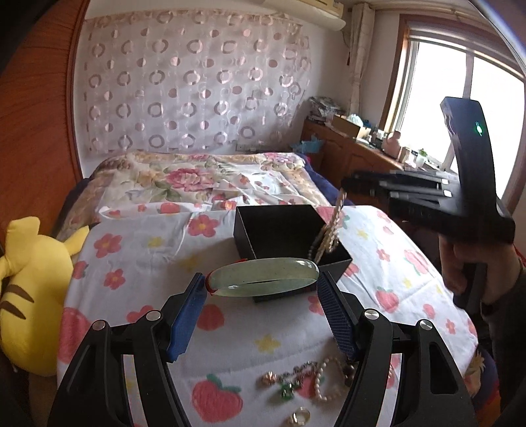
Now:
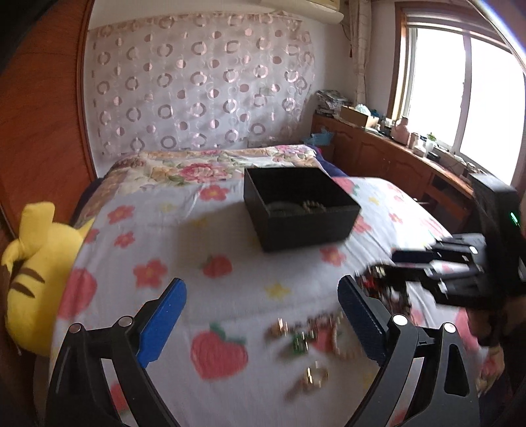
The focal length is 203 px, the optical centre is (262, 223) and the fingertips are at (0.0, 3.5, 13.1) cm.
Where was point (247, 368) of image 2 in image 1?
[242, 412]
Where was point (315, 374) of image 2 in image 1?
[299, 415]
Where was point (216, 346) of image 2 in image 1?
[214, 393]
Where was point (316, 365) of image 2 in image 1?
[300, 408]
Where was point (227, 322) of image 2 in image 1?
[223, 373]
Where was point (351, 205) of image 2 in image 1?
[342, 259]
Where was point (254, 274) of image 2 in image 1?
[246, 326]
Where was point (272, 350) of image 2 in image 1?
[263, 397]
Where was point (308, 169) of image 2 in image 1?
[300, 206]
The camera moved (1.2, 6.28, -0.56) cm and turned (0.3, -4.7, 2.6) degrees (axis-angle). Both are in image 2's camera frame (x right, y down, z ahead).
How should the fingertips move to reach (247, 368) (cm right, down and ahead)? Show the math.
Same point in image 1: (242, 412)
Lens distortion: too large to triangulate
Estimated depth: about 13.4 cm
Right of the camera: about -1.3 cm
Down from the camera: about 11.8 cm
From the fingertips = (right, down, depth) - fingertips = (-1.3, 11.8, 13.4) - (0.0, 3.5, 13.1) = (-1.3, 8.3, 0.3) cm
If I closed now, would that point be between the fingertips? no
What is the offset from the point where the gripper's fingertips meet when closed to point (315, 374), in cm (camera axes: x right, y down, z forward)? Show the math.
Same point in image 1: (299, 415)
Lens distortion: too large to triangulate
Estimated depth: about 13.0 cm
Right of the camera: about 4.4 cm
Down from the camera: about 12.7 cm
From the fingertips = (right, down, depth) - fingertips = (4.4, 12.7, 13.0) - (0.0, 3.5, 13.1) = (4.4, 9.2, -0.1) cm
If I closed now, would that point be between the fingertips? no
